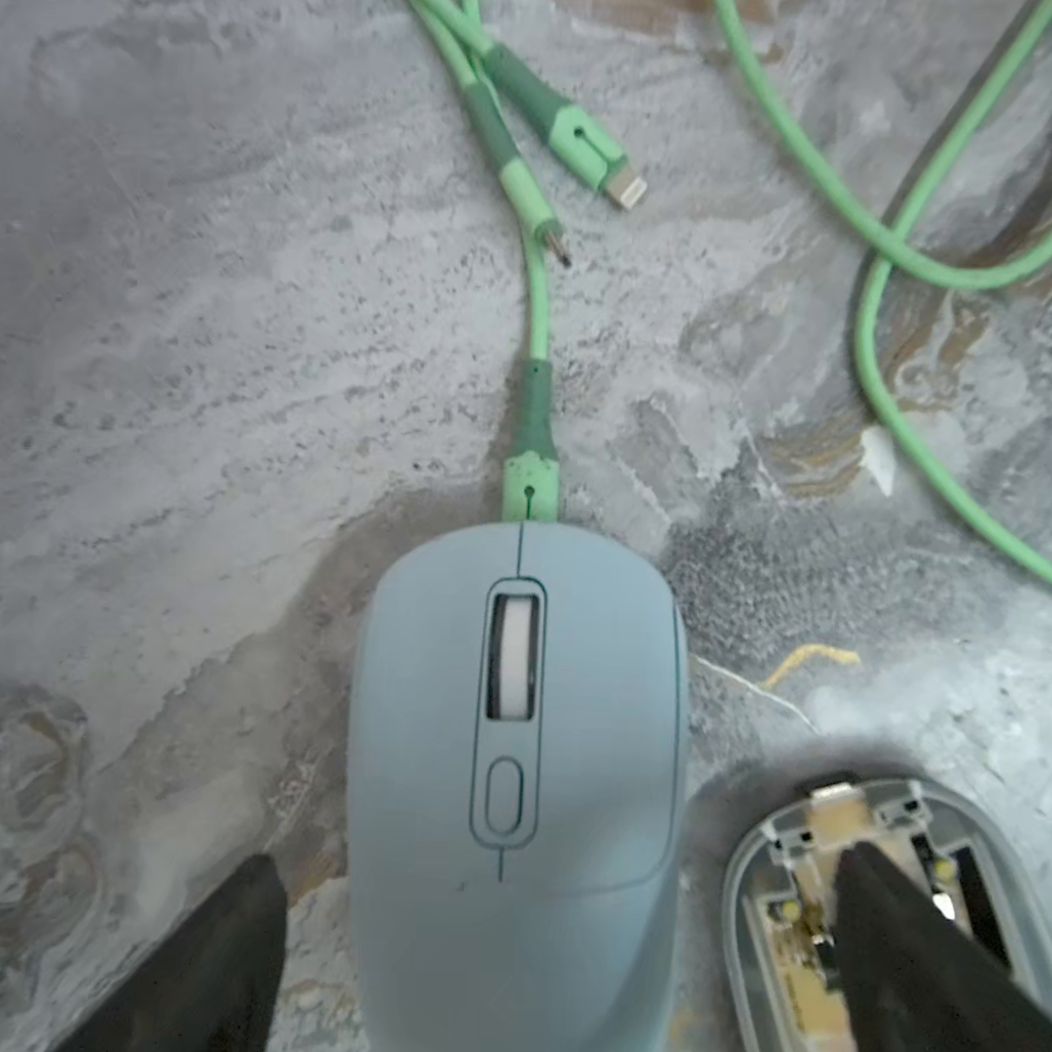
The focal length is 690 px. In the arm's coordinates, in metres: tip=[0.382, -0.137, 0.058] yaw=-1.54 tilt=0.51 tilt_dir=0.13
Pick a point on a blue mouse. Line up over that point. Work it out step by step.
Blue mouse: pixel (521, 662)
Where the gripper would land: (564, 859)
Offset right in the picture ≈ -0.006 m
Offset up in the picture ≈ 0.025 m
Picture right, in the arm's axes = (cos(yaw), sin(yaw)) = (cos(-1.54), sin(-1.54)) = (0.031, -1.000)
Picture up, in the arm's axes = (-sin(yaw), cos(yaw)) = (1.000, 0.031)
Move = offset right × picture right + offset up × picture up = -0.006 × (0.031, -1.000) + 0.025 × (1.000, 0.031) = (0.025, 0.007) m
Goal = tip + move = (0.382, -0.137) + (0.025, 0.007) = (0.407, -0.130) m
Distance to move = √(0.025² + 0.007²) = 0.026 m
Lined up already (within 0.02 m)? 0.026 ≥ 0.02, so no
